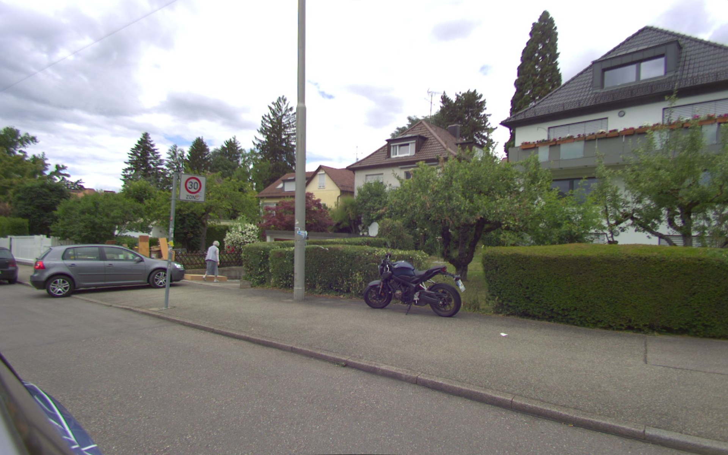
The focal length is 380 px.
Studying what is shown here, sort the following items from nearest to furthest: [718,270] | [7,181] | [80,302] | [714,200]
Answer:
[718,270] < [714,200] < [80,302] < [7,181]

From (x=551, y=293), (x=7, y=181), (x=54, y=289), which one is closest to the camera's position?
(x=551, y=293)

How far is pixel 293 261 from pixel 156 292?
4031mm

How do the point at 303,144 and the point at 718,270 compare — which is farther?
the point at 303,144

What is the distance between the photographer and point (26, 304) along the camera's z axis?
357 inches

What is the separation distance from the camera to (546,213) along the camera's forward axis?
8917 millimetres

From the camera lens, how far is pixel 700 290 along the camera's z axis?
5.23 m

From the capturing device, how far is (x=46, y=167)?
44707 mm

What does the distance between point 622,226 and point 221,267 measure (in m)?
15.6

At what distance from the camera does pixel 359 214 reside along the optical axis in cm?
2468

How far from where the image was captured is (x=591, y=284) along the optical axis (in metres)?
5.96

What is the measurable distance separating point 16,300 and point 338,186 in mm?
33602

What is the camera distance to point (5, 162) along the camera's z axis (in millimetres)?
40213

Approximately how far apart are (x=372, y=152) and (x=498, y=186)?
24.6m

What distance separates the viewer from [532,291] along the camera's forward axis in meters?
6.56

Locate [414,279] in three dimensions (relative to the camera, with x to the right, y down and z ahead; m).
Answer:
(1.05, 0.97, 7.08)

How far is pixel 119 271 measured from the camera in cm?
1170

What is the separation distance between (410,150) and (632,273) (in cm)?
2618

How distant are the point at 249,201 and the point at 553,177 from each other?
1766 centimetres

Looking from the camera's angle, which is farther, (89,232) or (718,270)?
(89,232)

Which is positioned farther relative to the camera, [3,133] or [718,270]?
[3,133]

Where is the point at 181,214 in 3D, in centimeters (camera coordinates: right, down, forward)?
(-1077, -70, 2295)

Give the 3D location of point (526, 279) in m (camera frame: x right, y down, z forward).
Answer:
(2.95, 0.91, 6.63)
